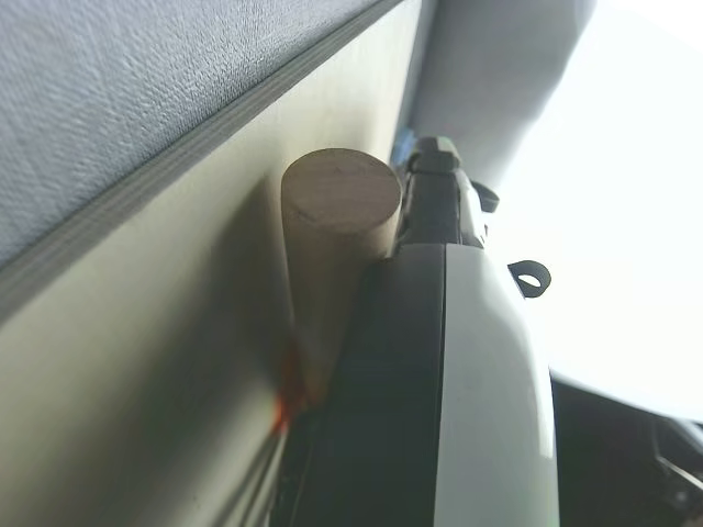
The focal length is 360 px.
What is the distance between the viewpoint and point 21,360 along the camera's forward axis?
1.78 inches

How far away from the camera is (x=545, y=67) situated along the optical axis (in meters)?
0.258
